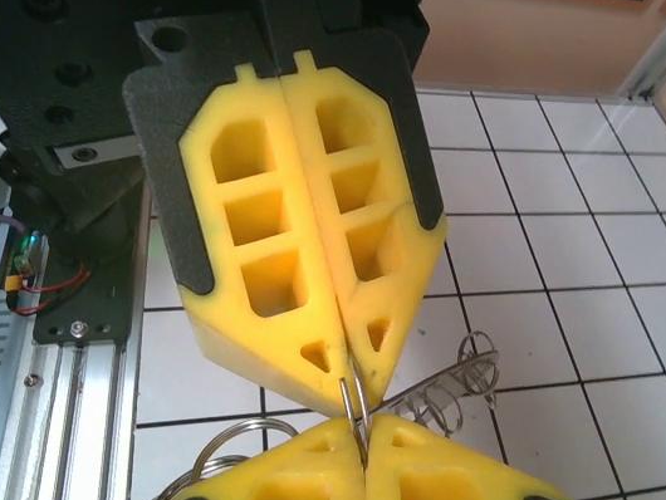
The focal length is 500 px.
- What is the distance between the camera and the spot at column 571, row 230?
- approximately 566 millimeters
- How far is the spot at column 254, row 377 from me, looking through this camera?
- approximately 100 millimeters
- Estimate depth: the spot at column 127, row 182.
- approximately 381 millimeters
